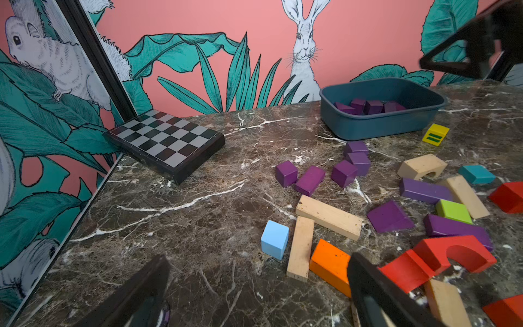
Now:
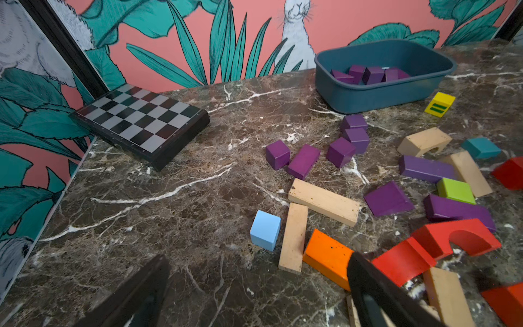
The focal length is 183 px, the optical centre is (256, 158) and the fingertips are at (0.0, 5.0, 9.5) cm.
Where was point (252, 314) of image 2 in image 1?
[261, 316]
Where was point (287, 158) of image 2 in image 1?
[295, 177]
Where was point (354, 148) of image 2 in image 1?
[356, 170]
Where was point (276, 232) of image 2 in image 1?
[285, 242]
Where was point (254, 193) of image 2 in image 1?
[264, 207]
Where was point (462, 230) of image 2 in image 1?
[459, 246]
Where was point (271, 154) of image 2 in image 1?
[281, 172]
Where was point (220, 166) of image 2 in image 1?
[233, 182]
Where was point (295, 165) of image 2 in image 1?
[302, 183]
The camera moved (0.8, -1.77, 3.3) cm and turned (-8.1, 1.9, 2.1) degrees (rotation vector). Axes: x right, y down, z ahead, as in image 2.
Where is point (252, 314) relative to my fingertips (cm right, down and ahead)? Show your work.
Same point in image 1: (261, 316)
Lens distortion: small
Corrected for the turn = (261, 316) rotated by (8.1, -1.9, -2.1) degrees = (259, 275)
Parallax in y = 275 − 314 = -39 px
Pixels from centre = 275 − 158 = 117 px
Depth = (focal length × move down − pixels from centre × move ahead) ÷ parallax = (183 × (-1.77) − 117 × 3.3) ÷ (-39) = (-323.91 − 386.1) ÷ (-39) = -710.01 ÷ (-39) = 18.2 cm
Right of the camera ≈ -0.4 cm
Down from the camera ≈ 14.5 cm
From the fingertips = (right, down, depth) − fingertips = (-0.4, 14.5, 18.2) − (0.0, 5.0, 9.5) = (-0.4, 9.5, 8.7) cm
Would closing now pinch that exact spot? no
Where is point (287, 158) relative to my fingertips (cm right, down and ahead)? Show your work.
Same point in image 1: (295, 177)
Lens distortion: small
Corrected for the turn = (295, 177) rotated by (8.1, -1.9, -2.1) degrees = (289, 150)
Parallax in y = 150 − 158 = -8 px, too small to triangulate
Estimated depth ≈ 29.4 cm
Right of the camera = (x − centre x) × depth ÷ focal length = (287 − 256) × 29.4 ÷ 183 = 5.0 cm
Down from the camera = (y − centre y) × depth ÷ focal length = (158 − 158) × 29.4 ÷ 183 = 0.0 cm
From the fingertips = (right, down, depth) − fingertips = (5.0, 0.0, 29.4) − (0.0, 5.0, 9.5) = (5.0, -5.0, 19.9) cm
Would closing now pinch that exact spot? no
